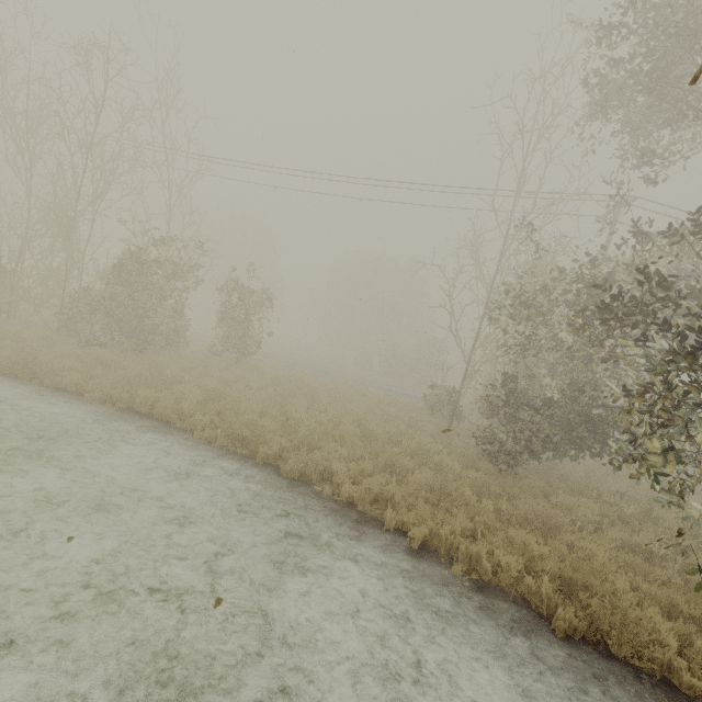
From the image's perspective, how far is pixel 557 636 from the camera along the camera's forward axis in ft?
15.9

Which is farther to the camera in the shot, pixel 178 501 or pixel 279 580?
pixel 178 501

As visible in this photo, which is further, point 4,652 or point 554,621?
point 554,621

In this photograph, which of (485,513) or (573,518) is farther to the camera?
(573,518)

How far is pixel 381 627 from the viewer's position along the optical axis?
176 inches

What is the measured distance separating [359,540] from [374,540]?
1.00ft

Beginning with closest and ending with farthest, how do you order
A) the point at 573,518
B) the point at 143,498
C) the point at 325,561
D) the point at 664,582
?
the point at 325,561
the point at 143,498
the point at 664,582
the point at 573,518

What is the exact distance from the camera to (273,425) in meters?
9.45

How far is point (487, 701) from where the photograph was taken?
12.5 feet

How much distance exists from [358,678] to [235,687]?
1284 millimetres

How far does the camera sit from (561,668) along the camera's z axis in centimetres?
439

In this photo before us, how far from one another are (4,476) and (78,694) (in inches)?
171

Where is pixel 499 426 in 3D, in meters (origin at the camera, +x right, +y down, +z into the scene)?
(4.78, 2.42, 11.30)

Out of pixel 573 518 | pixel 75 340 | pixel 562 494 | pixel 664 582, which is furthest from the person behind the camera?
pixel 75 340

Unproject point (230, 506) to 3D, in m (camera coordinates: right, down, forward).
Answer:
(-2.15, 2.78, 6.28)

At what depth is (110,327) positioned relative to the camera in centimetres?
1487

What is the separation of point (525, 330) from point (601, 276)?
2054 mm

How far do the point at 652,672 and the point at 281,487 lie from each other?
6.17 metres

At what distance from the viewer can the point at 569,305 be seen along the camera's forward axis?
10.9 meters

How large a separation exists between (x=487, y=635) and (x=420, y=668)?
1.21 metres

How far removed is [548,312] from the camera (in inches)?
409

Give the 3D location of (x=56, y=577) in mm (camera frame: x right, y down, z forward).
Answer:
(-3553, 2732, 4234)

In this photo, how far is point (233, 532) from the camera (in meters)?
5.64
